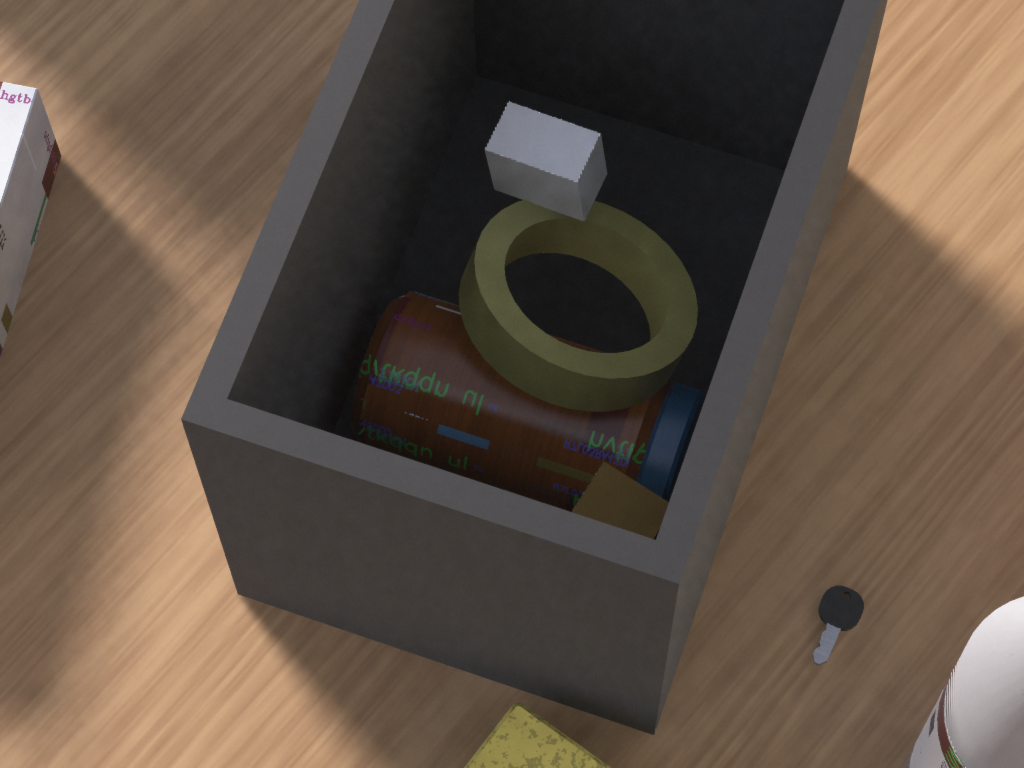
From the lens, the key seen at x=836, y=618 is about 1.24 meters away.
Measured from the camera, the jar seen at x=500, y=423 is 1.20 meters away.
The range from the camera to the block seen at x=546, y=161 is 1.19 meters.
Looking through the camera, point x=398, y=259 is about 1.30 meters away.
